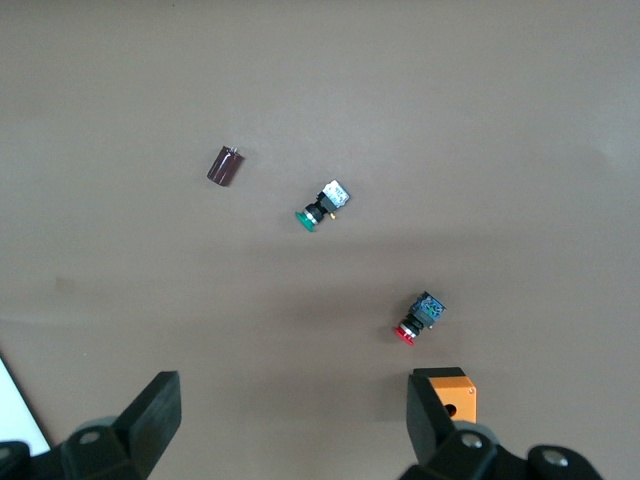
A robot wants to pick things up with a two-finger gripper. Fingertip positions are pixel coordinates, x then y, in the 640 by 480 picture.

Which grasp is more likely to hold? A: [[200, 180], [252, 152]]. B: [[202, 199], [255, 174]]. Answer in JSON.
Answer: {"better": "A", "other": "slips"}

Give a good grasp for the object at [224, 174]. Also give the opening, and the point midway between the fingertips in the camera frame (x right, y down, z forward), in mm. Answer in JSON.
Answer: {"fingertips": [[211, 158], [241, 176]], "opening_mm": 51, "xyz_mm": [-139, -108, 563]}

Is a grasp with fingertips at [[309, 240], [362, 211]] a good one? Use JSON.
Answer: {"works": false, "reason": "slips"}

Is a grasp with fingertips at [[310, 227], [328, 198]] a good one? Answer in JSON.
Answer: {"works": false, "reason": "too_narrow"}

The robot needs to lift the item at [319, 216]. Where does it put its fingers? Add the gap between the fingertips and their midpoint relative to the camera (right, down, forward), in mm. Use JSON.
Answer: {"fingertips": [[310, 192], [338, 222]], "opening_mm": 60, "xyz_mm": [3, -50, 567]}

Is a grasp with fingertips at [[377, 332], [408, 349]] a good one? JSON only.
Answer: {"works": false, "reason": "slips"}

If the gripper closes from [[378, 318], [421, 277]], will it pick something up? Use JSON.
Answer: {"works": false, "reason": "misses"}

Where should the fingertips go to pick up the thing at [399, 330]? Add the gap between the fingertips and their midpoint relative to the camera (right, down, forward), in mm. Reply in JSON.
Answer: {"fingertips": [[394, 334], [435, 293]], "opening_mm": 89, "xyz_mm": [140, 110, 587]}

